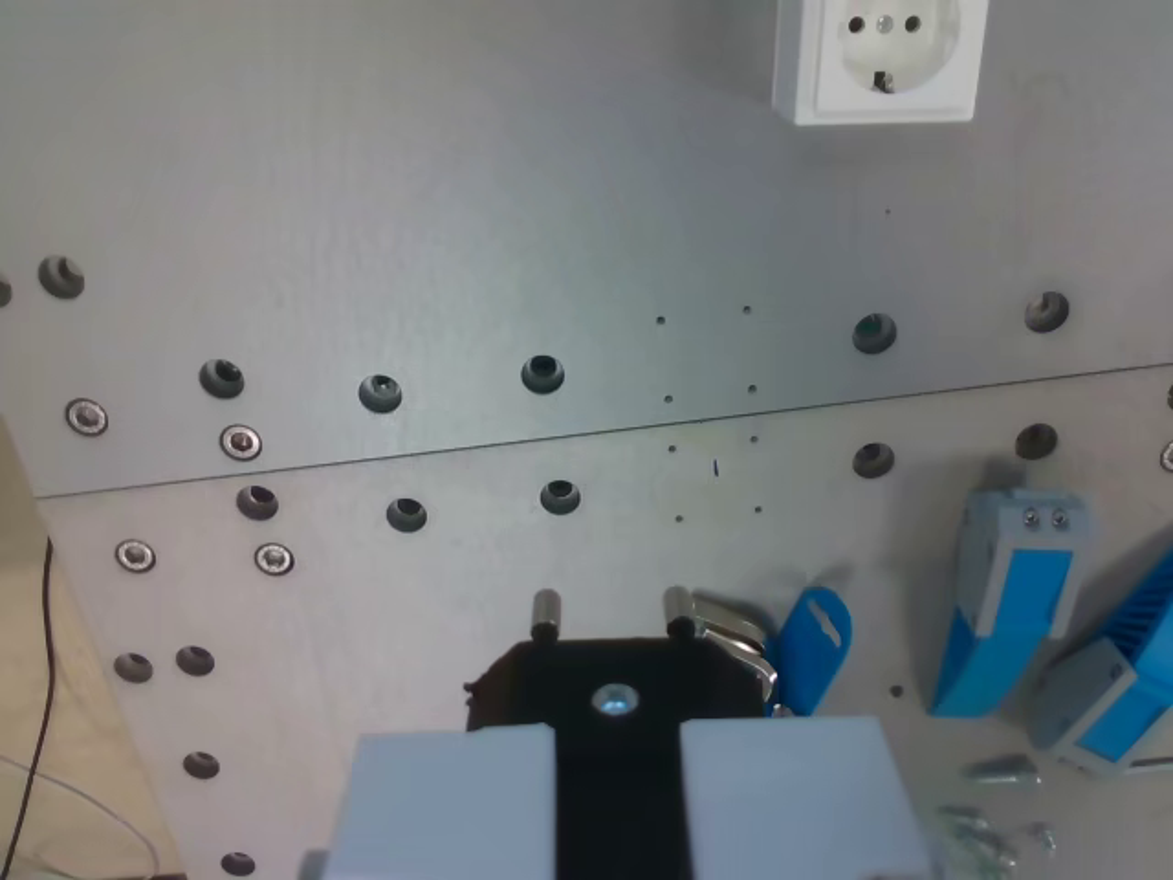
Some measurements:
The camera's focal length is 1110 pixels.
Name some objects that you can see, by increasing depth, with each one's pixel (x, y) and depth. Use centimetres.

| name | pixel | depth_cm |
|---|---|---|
| white power socket | [836, 61] | 36.6 |
| metal screw | [85, 417] | 48.0 |
| metal screw | [244, 442] | 48.6 |
| metal screw | [134, 556] | 51.3 |
| metal screw | [275, 560] | 51.4 |
| metal screw | [1019, 769] | 57.6 |
| metal screw | [964, 816] | 59.2 |
| metal screw | [1041, 833] | 59.9 |

